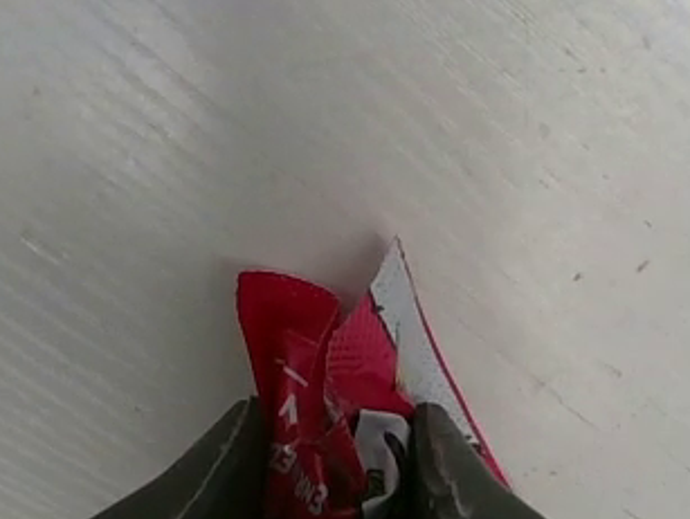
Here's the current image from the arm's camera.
Operator: what depth is the spot at <100, 210> at
Use inches.
Robot: roughly 5.5in
Operator: Say how far the spot at <500, 326> is from the spot at <448, 347>. Use inches.
Robot: roughly 0.4in
Operator: How far is the spot at <396, 338> away from the spot at <565, 479> in inches?
Robot: roughly 1.8in
Operator: I want to know how far the spot at <153, 457> is from the camera. Use inches.
Robot: roughly 6.2in
Operator: Kindly provide the distance between the spot at <475, 32> and the spot at <153, 457>. Use inches.
Robot: roughly 3.6in
Operator: The spot at <448, 347>: more than 2in from the lens or not? (yes/no)
Robot: yes
Operator: Depth reading at the spot at <500, 326> in inches?
Robot: roughly 5.8in
